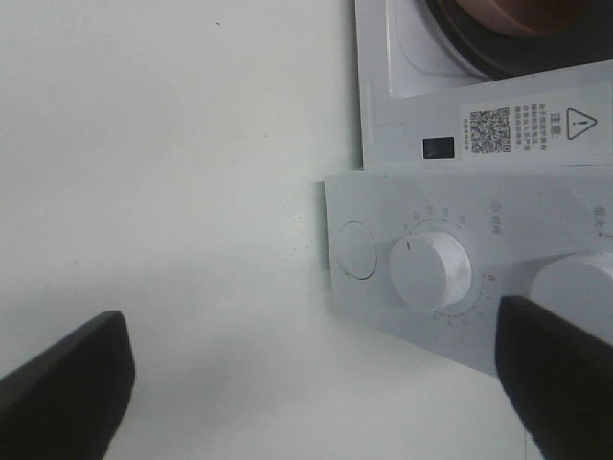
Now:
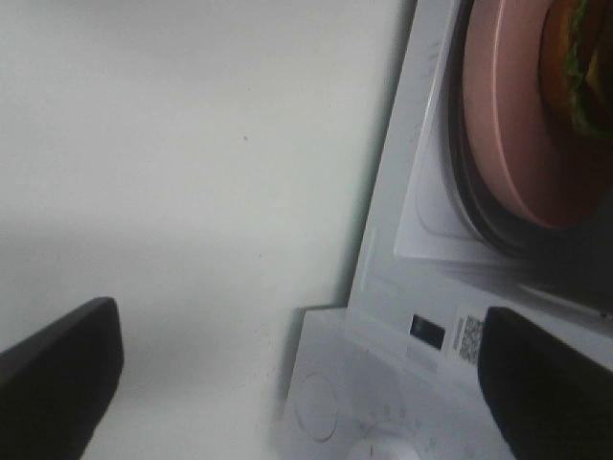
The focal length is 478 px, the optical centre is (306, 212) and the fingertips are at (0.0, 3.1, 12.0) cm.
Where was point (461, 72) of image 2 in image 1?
out of view
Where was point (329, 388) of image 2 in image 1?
[362, 229]
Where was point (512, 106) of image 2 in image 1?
out of view
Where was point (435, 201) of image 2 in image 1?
[420, 43]
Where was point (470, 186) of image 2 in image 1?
[452, 22]
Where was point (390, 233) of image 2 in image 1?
[384, 78]
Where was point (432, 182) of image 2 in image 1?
[412, 24]
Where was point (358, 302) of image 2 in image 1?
[371, 157]
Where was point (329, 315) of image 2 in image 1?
[347, 174]
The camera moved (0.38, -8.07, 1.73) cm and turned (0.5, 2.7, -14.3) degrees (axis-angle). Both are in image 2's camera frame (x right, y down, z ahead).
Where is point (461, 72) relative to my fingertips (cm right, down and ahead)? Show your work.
In image 1: out of view, so can't triangulate
Estimated depth ≈ 28.6 cm
Right of the camera = (x - centre x) * depth / focal length = (461 - 306) * 28.6 / 478 = 9.3 cm
Down from the camera = (y - centre y) * depth / focal length = (72 - 212) * 28.6 / 478 = -8.4 cm
From the fingertips = (right, down, depth) - fingertips = (9.3, -8.4, 28.6) - (0.0, 3.1, 12.0) = (9.3, -11.5, 16.6) cm
If I closed now, would that point be between the fingertips? no
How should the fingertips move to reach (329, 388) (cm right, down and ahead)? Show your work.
In image 1: (362, 229)
Lens distortion: small
Without the rotation = (362, 229) rotated by (-0.5, -2.7, 14.3) degrees = (333, 244)
Disparity in y = 244 - 388 = -144 px
Pixels from centre = 244 - 212 = 32 px
Depth = (focal length * move down - pixels from centre * move ahead) / disparity = (478 * (-8.07) - 32 * 1.73) / (-144) = (-3857.46 - 55.36) / (-144) = -3912.82 / (-144) = 27.2 cm
Right of the camera ≈ 1.2 cm
Down from the camera ≈ 9.9 cm
From the fingertips = (right, down, depth) - fingertips = (1.2, 9.9, 27.2) - (0.0, 3.1, 12.0) = (1.2, 6.8, 15.2) cm
If I closed now, would that point be between the fingertips? no
